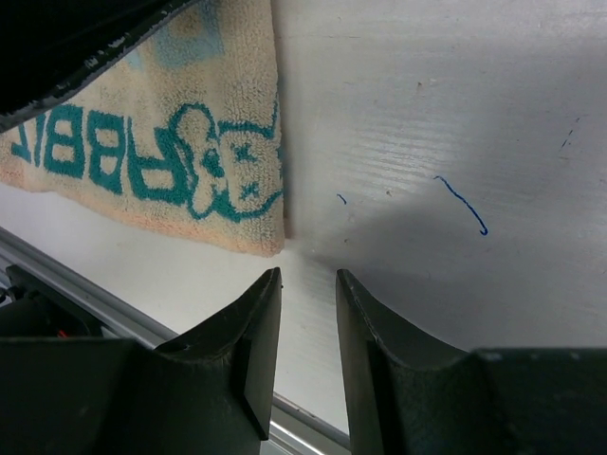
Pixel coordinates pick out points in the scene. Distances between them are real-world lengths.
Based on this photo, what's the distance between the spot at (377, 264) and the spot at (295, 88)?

As the crow flies, the spot at (377, 264) to the spot at (295, 88) is 74 millimetres.

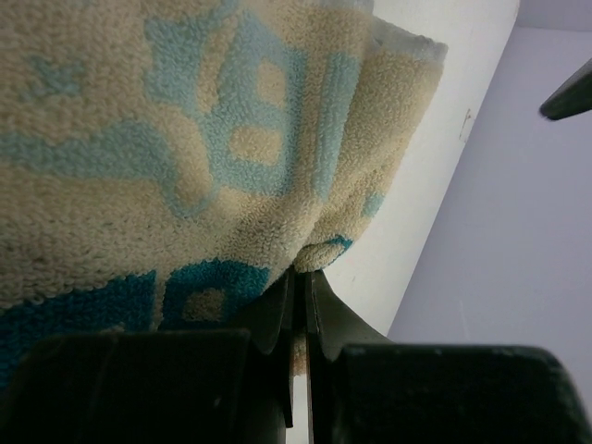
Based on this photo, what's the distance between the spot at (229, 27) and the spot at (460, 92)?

As the crow flies, the spot at (229, 27) to the spot at (460, 92) is 397 millimetres.

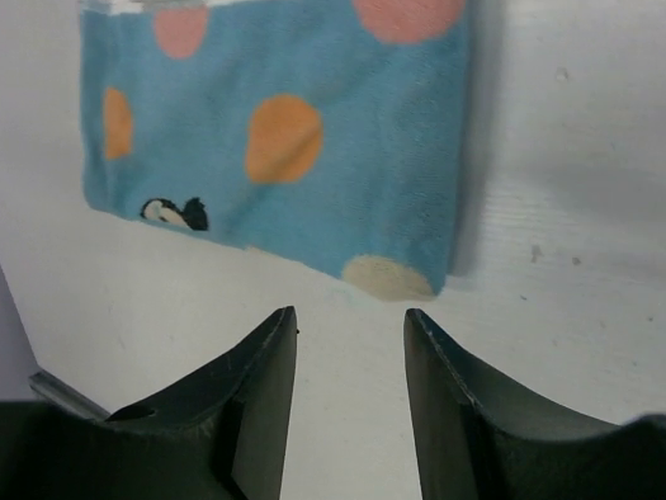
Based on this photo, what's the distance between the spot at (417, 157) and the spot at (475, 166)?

As the crow flies, the spot at (417, 157) to the spot at (475, 166) is 26 millimetres.

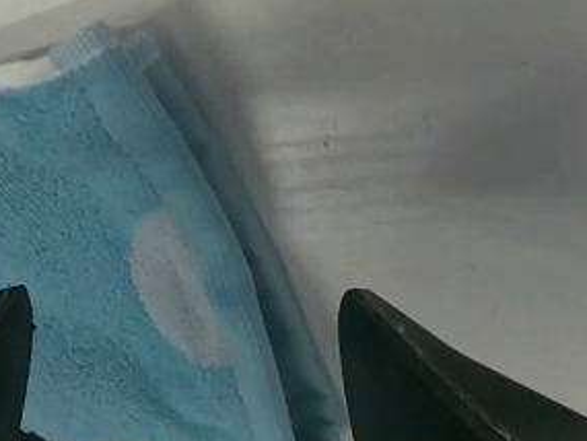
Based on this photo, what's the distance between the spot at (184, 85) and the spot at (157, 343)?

As the crow flies, the spot at (184, 85) to the spot at (157, 343) is 72 millimetres.

